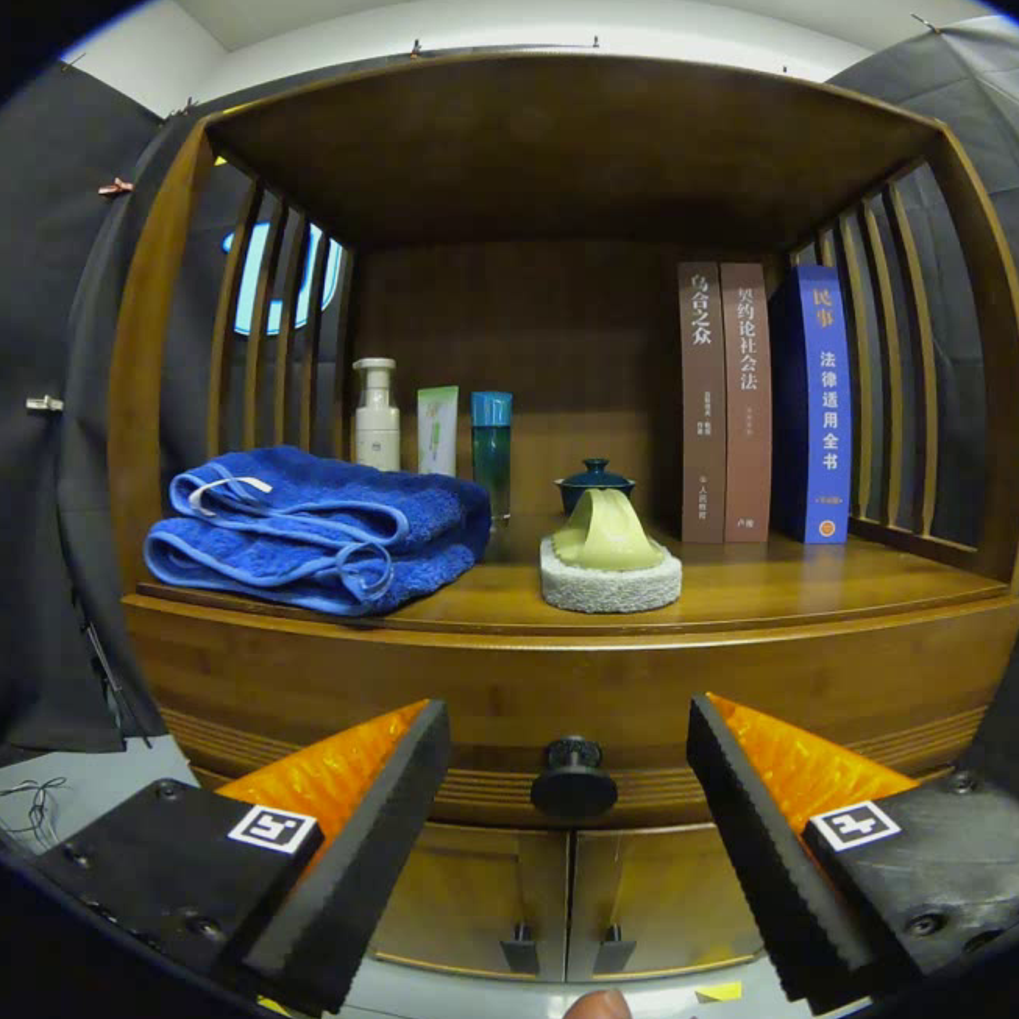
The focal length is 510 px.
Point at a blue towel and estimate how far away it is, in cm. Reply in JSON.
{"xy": [266, 554], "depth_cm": 22.4}
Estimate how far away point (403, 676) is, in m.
0.21
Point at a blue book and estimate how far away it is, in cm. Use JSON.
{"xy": [805, 309], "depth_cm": 36.9}
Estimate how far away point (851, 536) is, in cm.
41.4
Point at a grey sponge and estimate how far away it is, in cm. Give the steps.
Location: (584, 590)
Opposite edges: (540, 573), (680, 583)
Size in pixels = sqrt((680 - 540)^2 + (583 - 573)^2) = 140 px
Physical size: about 6.9 cm
Depth = focal length * physical size / size in pixels = 510 * 6.9 / 140 = 25.1 cm
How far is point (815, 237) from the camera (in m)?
0.45
